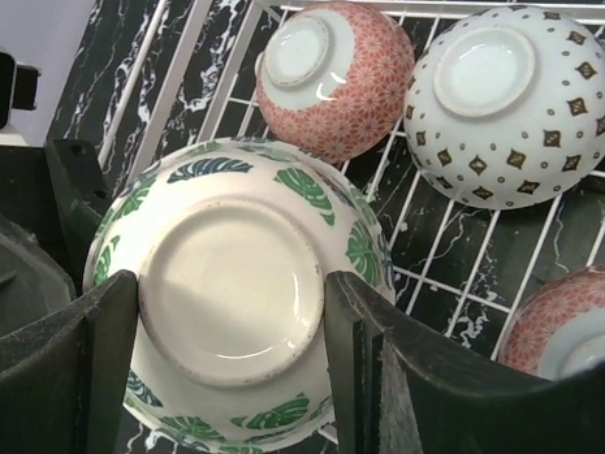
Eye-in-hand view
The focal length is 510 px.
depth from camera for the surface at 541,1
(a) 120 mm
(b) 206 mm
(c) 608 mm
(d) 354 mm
d
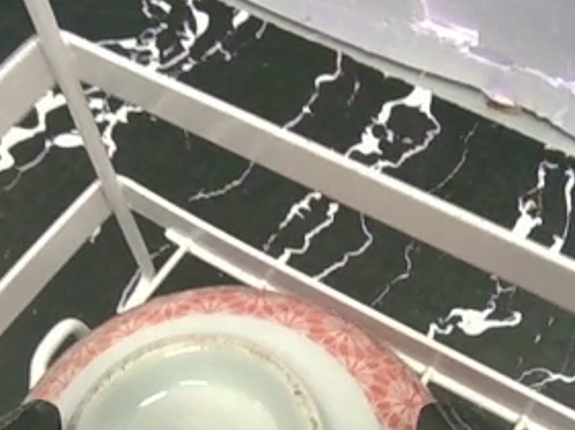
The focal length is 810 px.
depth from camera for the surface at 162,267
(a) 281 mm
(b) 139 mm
a
